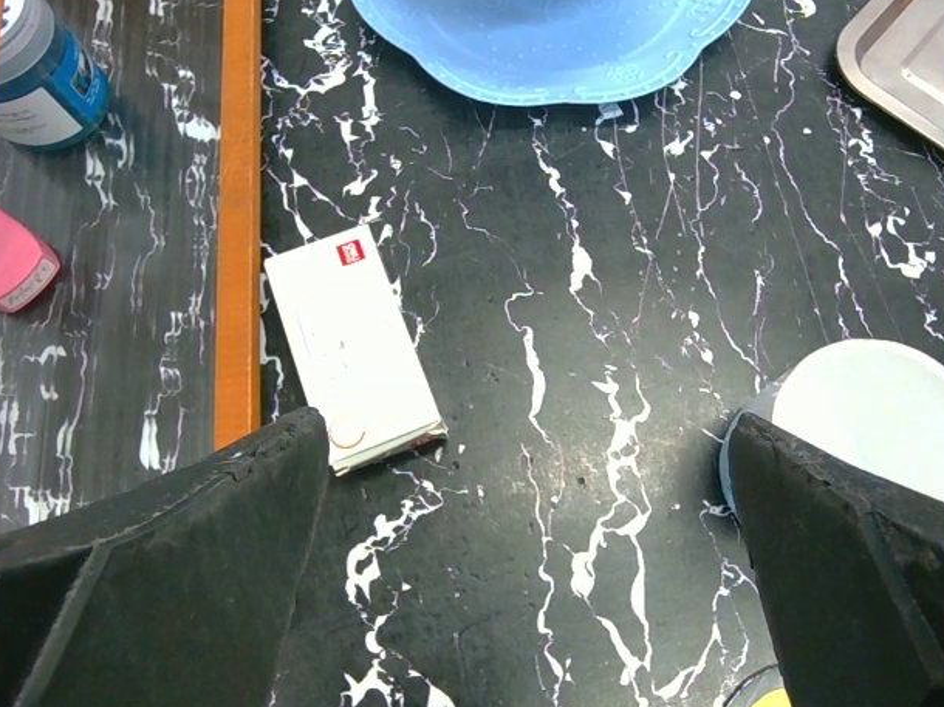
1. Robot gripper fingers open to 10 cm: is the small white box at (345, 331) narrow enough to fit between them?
Yes
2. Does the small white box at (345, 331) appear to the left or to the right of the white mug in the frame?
left
